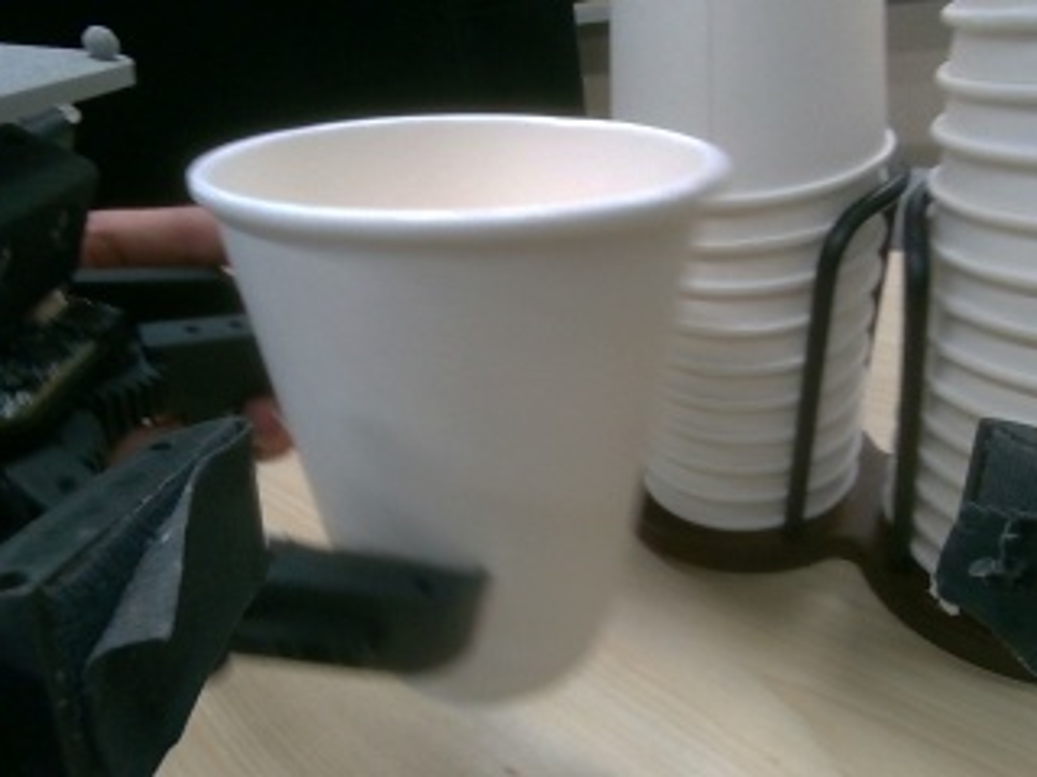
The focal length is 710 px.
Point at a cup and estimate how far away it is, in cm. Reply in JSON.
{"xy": [458, 244], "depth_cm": 9.3}
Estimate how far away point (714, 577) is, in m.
0.262
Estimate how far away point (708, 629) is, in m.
0.242
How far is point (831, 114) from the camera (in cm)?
18.6
